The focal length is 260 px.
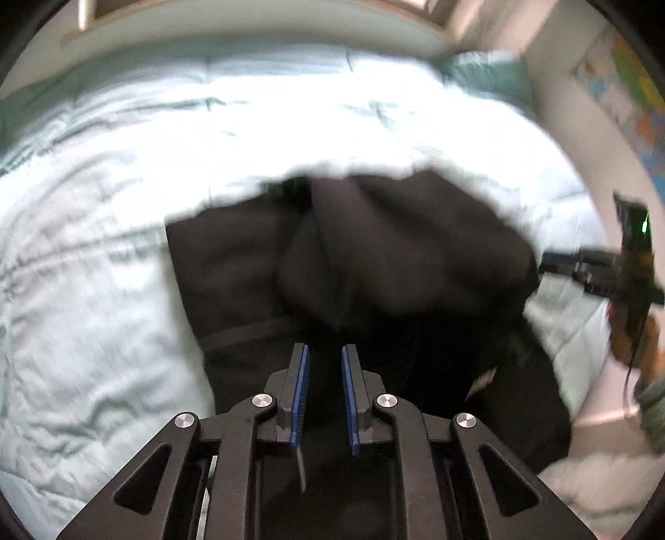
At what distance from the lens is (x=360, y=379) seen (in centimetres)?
8.8

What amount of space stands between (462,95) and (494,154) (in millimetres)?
290

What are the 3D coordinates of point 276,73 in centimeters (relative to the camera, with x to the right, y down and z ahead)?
(-11.9, -47.6, 43.0)

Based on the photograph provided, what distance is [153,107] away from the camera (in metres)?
0.300

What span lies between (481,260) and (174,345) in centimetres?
27.6

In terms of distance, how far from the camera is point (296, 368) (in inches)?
3.72

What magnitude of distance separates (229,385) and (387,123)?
55.1 cm

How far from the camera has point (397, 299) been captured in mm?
158

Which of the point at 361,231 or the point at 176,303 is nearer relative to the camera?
the point at 361,231

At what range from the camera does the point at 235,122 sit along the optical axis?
1.136 feet

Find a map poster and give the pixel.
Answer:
(631, 83)

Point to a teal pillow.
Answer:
(486, 70)

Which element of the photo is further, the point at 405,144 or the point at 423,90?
the point at 423,90

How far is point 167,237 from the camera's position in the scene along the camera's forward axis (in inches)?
9.30

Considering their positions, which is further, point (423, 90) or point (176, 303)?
point (423, 90)

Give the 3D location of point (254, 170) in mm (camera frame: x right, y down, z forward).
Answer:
(-101, -154, 319)

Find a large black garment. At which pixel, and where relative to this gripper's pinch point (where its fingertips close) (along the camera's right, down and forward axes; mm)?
(374, 266), offset (30, -46, 35)

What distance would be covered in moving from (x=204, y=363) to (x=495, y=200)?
0.611 metres

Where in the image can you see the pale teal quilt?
(104, 290)

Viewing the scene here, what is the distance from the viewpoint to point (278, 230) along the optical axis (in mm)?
274

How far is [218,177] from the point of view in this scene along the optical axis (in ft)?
0.980
